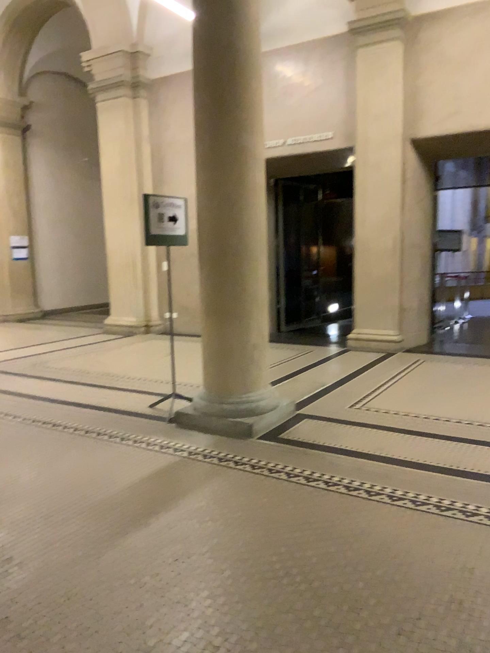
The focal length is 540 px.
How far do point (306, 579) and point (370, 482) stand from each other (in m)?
1.01

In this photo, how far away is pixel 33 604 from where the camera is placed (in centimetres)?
208

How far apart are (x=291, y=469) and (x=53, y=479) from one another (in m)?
1.41

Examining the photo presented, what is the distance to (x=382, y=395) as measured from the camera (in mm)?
4746

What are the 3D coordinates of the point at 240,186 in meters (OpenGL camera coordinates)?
(-0.03, 0.96, -3.93)

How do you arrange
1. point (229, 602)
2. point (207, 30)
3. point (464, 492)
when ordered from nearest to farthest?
point (229, 602)
point (464, 492)
point (207, 30)

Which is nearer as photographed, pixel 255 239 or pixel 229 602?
pixel 229 602

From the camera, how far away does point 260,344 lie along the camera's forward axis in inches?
162

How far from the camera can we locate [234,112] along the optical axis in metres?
3.87

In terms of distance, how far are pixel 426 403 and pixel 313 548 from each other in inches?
95.6

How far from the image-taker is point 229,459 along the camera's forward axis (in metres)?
3.48

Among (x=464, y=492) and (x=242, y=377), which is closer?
(x=464, y=492)

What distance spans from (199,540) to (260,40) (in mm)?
3352

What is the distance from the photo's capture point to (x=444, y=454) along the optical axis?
11.3 ft

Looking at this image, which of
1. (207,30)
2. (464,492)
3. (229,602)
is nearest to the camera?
(229,602)

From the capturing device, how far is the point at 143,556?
94.1 inches

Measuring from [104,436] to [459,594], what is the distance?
2631 millimetres

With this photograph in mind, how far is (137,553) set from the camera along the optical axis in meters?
2.41

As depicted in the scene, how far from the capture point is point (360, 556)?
234 cm

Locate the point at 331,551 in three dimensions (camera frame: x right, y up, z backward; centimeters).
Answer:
(39, -102, -239)

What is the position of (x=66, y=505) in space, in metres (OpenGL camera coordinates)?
(-0.94, -0.98, -2.88)

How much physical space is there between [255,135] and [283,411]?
2097 mm
